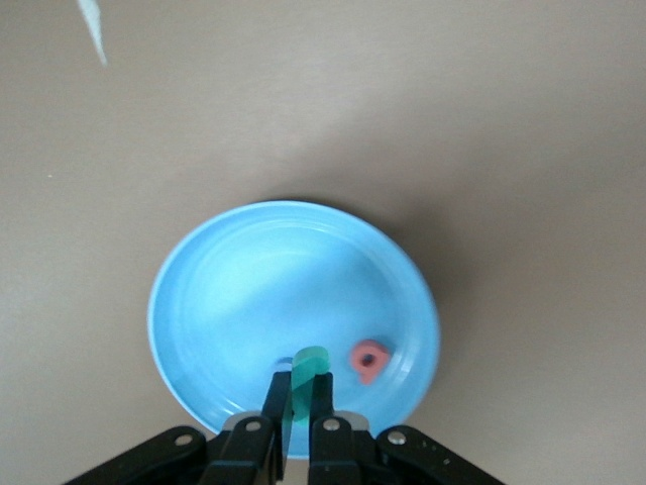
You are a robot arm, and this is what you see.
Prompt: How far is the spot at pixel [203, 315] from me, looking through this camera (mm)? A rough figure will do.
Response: 282

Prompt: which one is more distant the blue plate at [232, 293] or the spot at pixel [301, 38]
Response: blue plate at [232, 293]

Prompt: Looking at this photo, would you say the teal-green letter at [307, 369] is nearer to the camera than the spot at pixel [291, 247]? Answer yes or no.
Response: Yes.

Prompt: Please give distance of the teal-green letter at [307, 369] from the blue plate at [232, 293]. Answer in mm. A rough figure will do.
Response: 138

